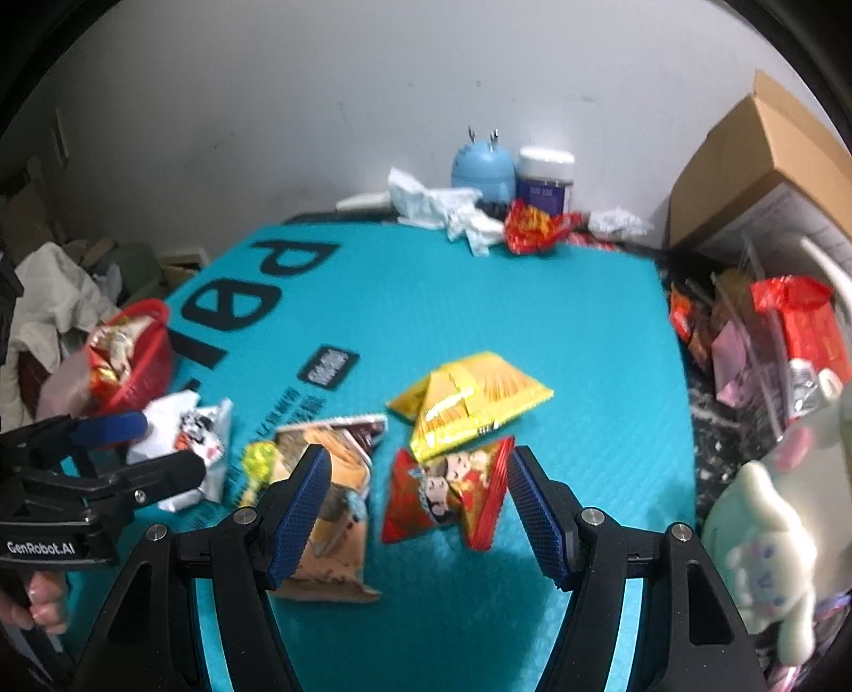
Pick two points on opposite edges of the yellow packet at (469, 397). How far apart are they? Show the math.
True span ≈ 4.0 cm
Endpoints: (451, 362), (487, 432)
Span in pixels = √((487 − 451)² + (432 − 362)²) = 79 px
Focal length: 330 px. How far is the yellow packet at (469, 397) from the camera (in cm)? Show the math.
Depth = focal length × true span / span in pixels = 330 × 4.0 / 79 = 16.7 cm
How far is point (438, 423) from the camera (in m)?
0.155
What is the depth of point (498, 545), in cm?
13.8
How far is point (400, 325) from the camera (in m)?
0.259
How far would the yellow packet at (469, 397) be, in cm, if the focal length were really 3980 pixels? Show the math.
Depth = focal length × true span / span in pixels = 3980 × 4.0 / 79 = 201.5 cm
